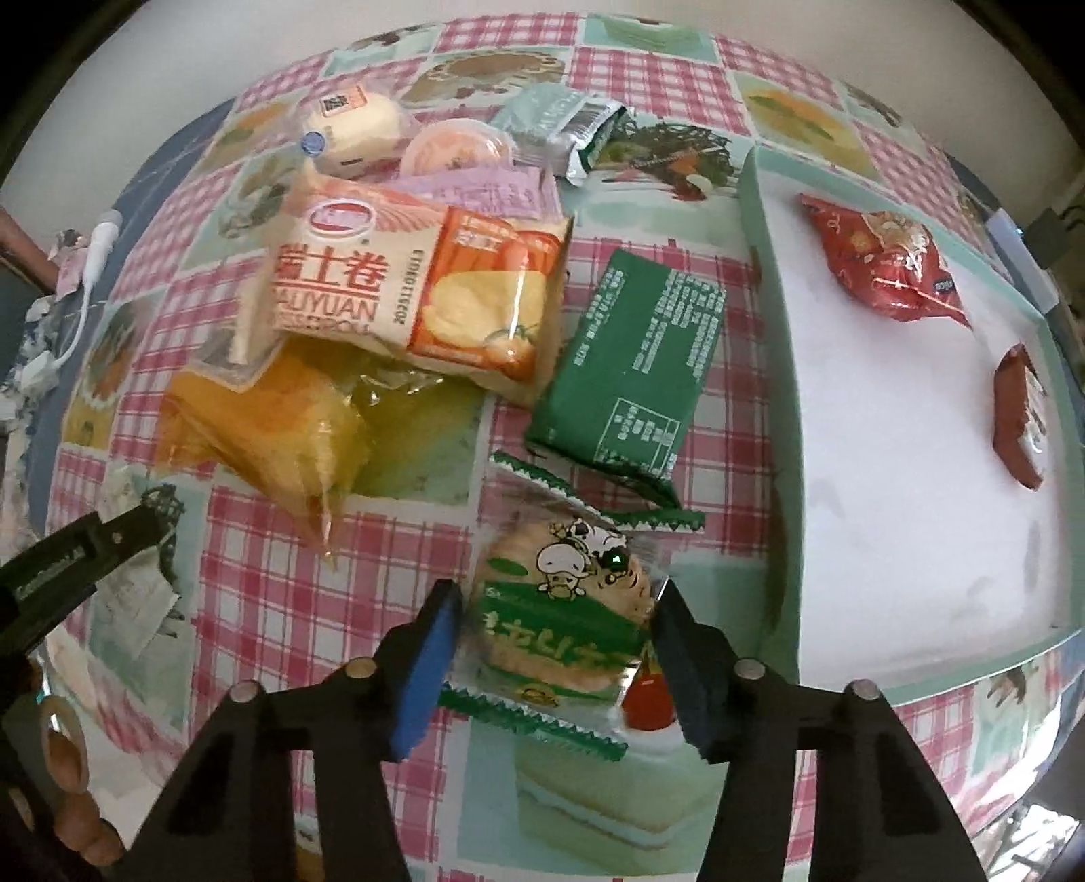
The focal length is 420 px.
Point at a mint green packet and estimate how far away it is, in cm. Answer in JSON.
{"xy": [616, 408], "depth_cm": 11.2}
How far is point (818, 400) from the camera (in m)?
0.135
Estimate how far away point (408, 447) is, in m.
0.137
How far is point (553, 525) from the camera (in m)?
0.106
